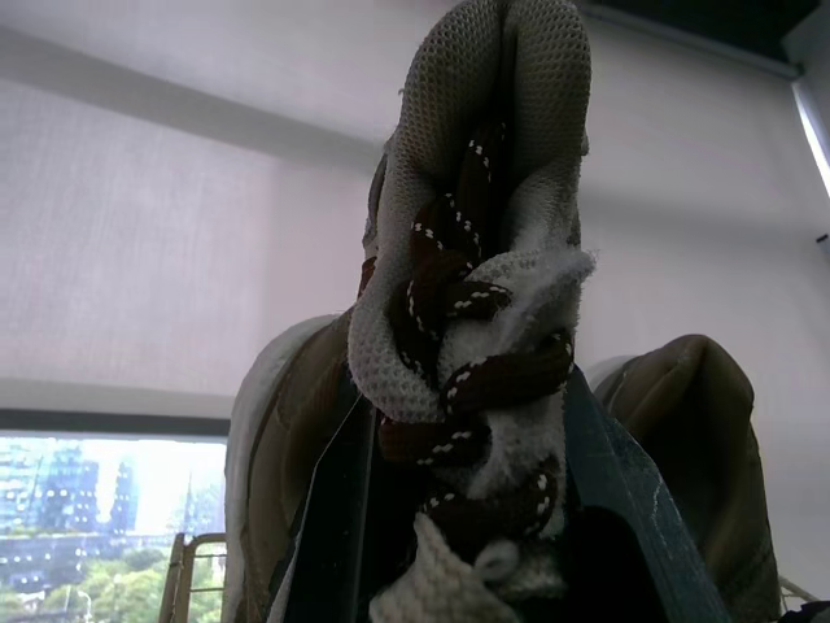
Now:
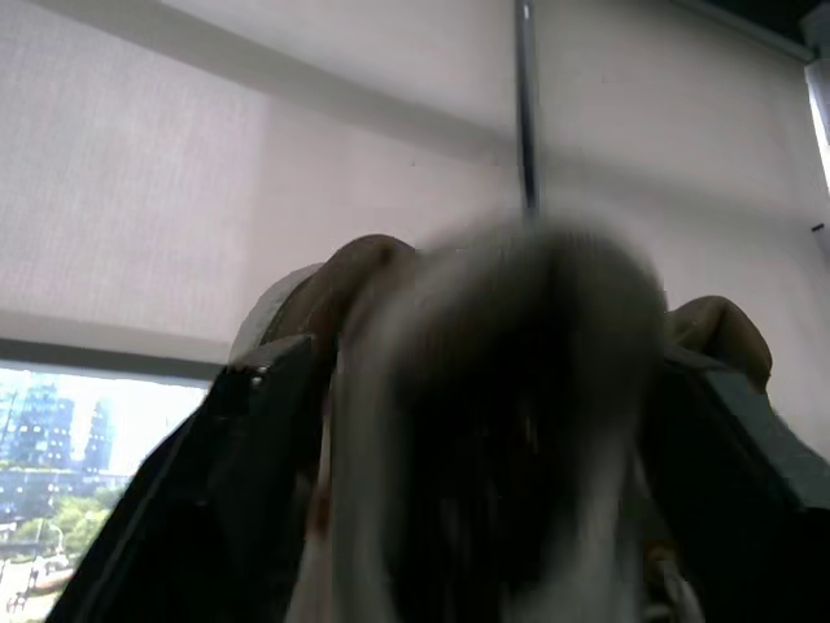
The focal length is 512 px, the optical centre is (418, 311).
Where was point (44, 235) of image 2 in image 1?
[69, 309]
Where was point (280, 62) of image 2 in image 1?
[282, 128]
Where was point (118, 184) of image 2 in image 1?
[135, 255]
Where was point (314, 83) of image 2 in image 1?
[315, 144]
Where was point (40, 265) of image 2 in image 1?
[66, 337]
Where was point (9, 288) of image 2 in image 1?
[38, 362]
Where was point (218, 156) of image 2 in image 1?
[228, 220]
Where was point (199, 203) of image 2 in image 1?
[211, 266]
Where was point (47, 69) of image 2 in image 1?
[68, 154]
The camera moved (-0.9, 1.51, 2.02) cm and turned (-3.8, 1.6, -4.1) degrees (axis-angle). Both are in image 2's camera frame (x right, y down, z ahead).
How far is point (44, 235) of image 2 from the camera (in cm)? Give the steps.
Same point in image 1: (69, 309)
Lens distortion: small
Corrected for the turn = (69, 309) rotated by (3.8, -1.6, 4.1) degrees = (48, 249)
Shift in y = 249 − 235 = 14 px
Pixels from centre = 249 − 311 = -62 px
Depth = (focal length × move down − pixels from centre × move ahead) ÷ shift = (512 × 1.51 − (-62) × 2.02) ÷ 14 = (773.12 − (-125.24)) ÷ 14 = 898.36 ÷ 14 = 64.2 cm
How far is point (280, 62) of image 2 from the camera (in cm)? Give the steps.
Same point in image 1: (282, 128)
Lens distortion: small
Corrected for the turn = (282, 128) rotated by (3.8, -1.6, 4.1) degrees = (278, 77)
Shift in y = 77 − 62 = 15 px
Pixels from centre = 77 − 311 = -234 px
Depth = (focal length × move down − pixels from centre × move ahead) ÷ shift = (512 × 1.51 − (-234) × 2.02) ÷ 15 = (773.12 − (-472.68)) ÷ 15 = 1245.8 ÷ 15 = 83.1 cm
